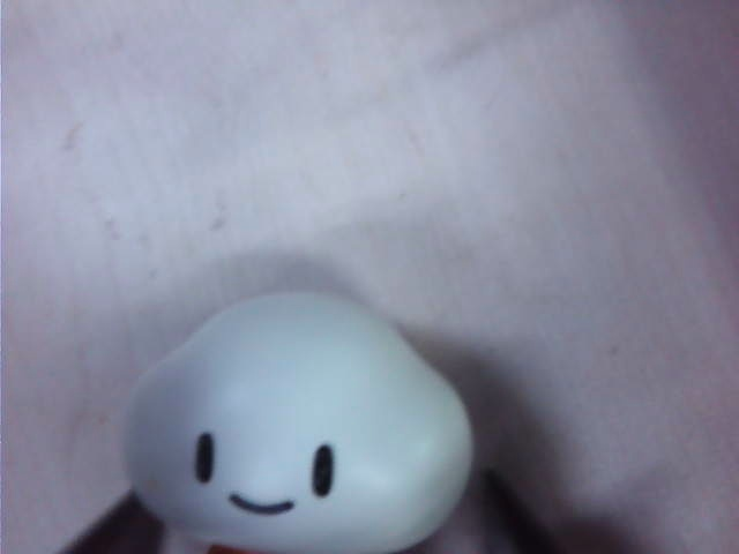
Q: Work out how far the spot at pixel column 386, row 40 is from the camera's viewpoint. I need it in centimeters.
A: 11.7 centimeters
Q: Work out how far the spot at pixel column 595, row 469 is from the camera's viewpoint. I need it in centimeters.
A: 10.2 centimeters
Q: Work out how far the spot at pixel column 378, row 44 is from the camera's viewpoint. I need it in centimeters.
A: 11.7 centimeters
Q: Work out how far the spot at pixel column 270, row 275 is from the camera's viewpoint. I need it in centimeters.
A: 11.4 centimeters
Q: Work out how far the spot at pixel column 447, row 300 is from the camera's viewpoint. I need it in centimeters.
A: 10.9 centimeters
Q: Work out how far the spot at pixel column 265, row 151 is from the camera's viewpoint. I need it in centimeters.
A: 11.7 centimeters
